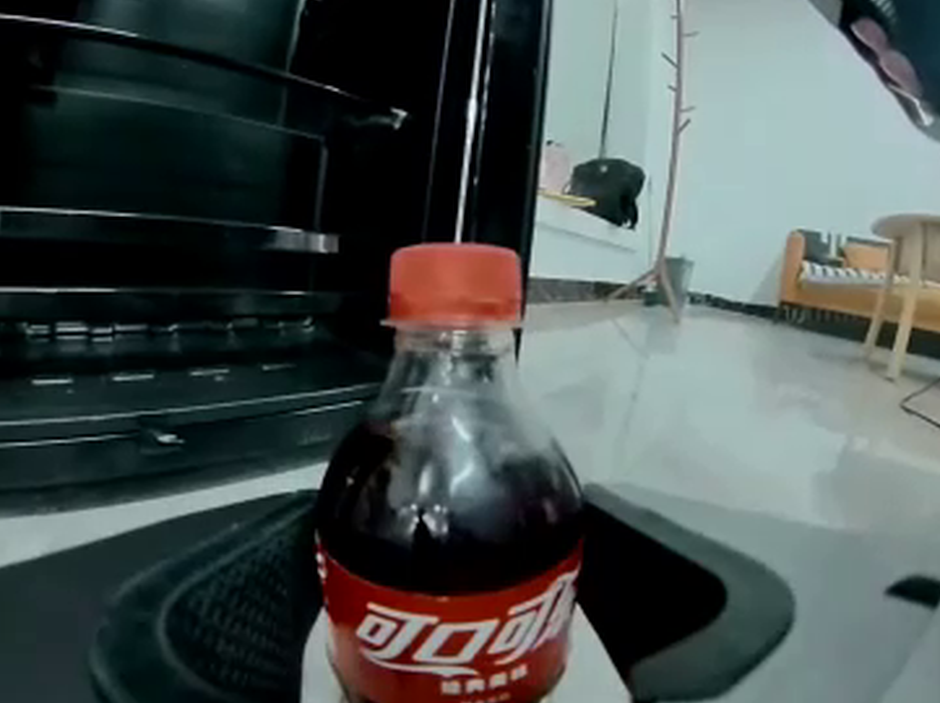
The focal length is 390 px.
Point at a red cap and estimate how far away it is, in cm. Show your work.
Location: (459, 282)
Edge pixels: (389, 286), (519, 286)
Apparent size = 519 − 389 = 130 px
Physical size ≈ 3.6 cm
Depth = focal length × physical size ÷ apparent size = 390 × 3.6 ÷ 130 = 10.8 cm
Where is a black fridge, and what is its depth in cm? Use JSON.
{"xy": [144, 110], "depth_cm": 27.7}
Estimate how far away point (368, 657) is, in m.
0.088
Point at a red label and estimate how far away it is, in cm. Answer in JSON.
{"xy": [446, 636], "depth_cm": 8.2}
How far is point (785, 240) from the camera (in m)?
2.337
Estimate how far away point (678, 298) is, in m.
2.210
